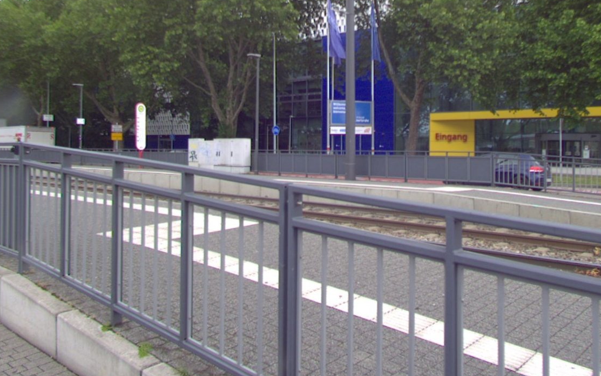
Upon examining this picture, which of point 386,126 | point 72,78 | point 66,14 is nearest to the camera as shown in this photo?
point 66,14

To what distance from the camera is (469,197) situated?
38.5 ft

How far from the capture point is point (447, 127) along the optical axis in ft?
184

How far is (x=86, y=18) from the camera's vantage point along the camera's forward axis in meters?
45.2

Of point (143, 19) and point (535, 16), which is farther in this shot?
point (143, 19)

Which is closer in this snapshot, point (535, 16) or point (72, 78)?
point (535, 16)

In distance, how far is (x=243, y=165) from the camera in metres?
21.5

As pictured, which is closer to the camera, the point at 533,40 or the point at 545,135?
the point at 533,40

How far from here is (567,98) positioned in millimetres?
30330

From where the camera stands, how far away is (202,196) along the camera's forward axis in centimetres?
1716

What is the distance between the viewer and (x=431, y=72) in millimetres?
32608

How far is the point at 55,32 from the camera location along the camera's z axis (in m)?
43.3

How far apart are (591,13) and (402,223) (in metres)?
24.6

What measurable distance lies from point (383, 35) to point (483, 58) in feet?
37.1

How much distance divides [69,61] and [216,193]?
35.8 meters

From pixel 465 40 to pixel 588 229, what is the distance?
2381 cm

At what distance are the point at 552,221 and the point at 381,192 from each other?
414 centimetres

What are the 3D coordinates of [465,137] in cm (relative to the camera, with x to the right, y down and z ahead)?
(1720, -506, 5510)

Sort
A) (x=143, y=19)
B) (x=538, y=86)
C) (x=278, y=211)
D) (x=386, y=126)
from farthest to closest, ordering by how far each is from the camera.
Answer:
(x=386, y=126) → (x=143, y=19) → (x=538, y=86) → (x=278, y=211)

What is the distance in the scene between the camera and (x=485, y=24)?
2889 cm

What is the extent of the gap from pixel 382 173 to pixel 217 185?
543 centimetres

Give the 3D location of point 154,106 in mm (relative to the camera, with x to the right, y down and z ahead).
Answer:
(-14902, -8129, 55399)

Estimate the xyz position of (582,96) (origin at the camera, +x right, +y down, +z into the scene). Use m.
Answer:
(15.91, -4.97, 29.30)
